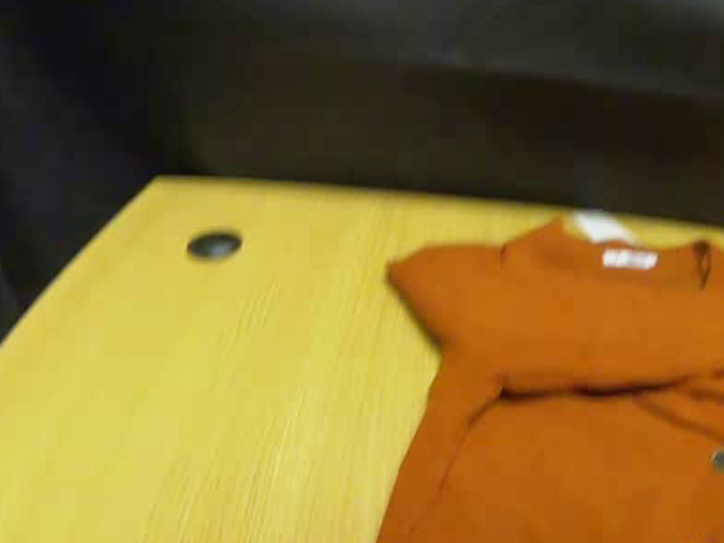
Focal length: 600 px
which of the surface at (220, 76) and the surface at (534, 294) does the camera see from farther away
Answer in a sentence.
The surface at (220, 76) sits farther back.

Is the surface at (105, 358) set back farther from the camera than the surface at (44, 252)?
nope

What's the camera's distance to the surface at (470, 65)? Tell me briefly.
18.9 inches, roughly.

What depth does the camera see the surface at (109, 373) at? Answer in a sentence.
The surface at (109, 373) sits about 15.5 inches away.

Would the surface at (330, 338) be more than 22 inches from the camera in this shot?
nope

